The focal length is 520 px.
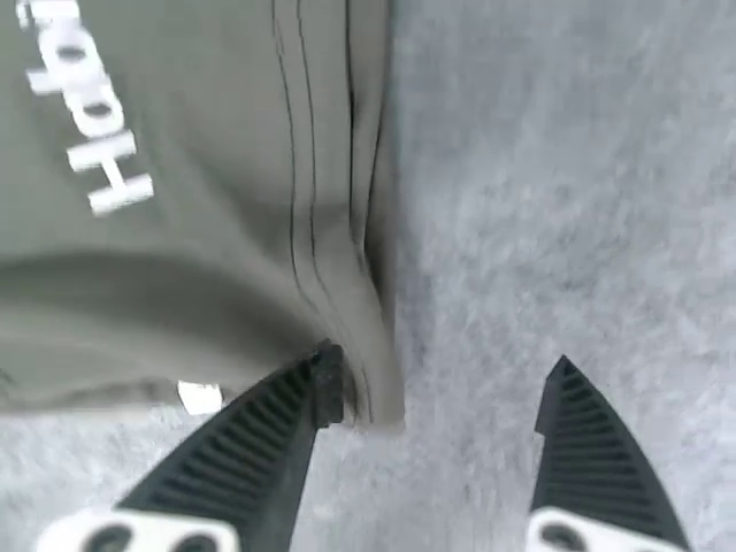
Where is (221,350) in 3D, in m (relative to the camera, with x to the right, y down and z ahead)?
(-0.053, 0.025, 0.173)

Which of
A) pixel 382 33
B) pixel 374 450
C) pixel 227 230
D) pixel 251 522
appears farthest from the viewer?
pixel 374 450

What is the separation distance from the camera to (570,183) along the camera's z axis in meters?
0.16

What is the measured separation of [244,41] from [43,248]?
0.10 meters

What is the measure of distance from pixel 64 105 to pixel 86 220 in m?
0.04

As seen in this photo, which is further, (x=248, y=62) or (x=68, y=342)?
(x=68, y=342)

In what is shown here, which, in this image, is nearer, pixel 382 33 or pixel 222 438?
pixel 222 438

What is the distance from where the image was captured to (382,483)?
207mm

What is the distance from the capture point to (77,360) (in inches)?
7.31

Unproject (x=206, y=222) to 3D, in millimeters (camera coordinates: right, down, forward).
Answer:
(-57, -18, 171)

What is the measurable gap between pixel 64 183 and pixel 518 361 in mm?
164

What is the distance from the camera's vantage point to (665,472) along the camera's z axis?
0.671 feet

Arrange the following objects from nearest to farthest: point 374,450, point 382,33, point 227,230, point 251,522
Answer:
1. point 251,522
2. point 382,33
3. point 227,230
4. point 374,450

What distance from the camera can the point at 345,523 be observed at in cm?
21.3

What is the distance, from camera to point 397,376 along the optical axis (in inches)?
7.44

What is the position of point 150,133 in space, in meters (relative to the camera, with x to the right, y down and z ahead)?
(-0.071, -0.044, 0.161)

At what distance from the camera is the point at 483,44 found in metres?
0.15

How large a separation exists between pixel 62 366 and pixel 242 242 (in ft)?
0.27

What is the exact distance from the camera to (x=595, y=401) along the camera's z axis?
10.6 centimetres

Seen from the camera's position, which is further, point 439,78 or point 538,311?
point 538,311

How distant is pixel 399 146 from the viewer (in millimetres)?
160

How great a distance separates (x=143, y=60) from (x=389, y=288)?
10.2cm

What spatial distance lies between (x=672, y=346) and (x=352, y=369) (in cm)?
11.3
